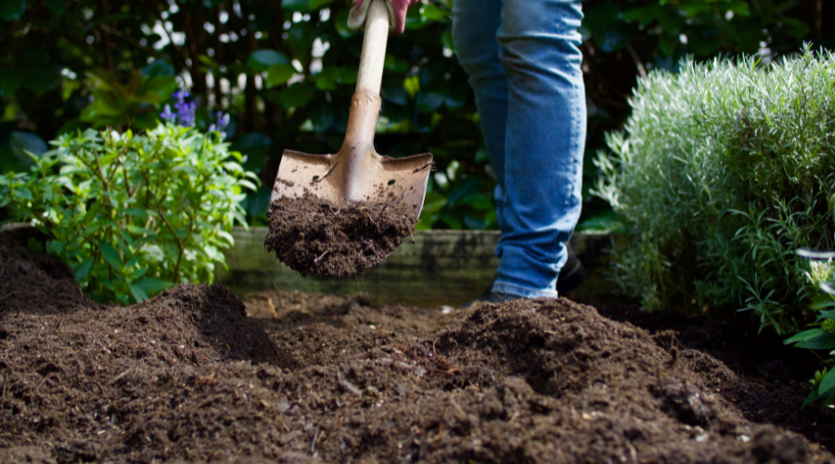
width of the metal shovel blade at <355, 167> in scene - 181 mm
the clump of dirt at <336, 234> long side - 219 mm
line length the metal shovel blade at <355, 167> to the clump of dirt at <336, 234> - 182 mm
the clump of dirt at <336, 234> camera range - 1045 mm
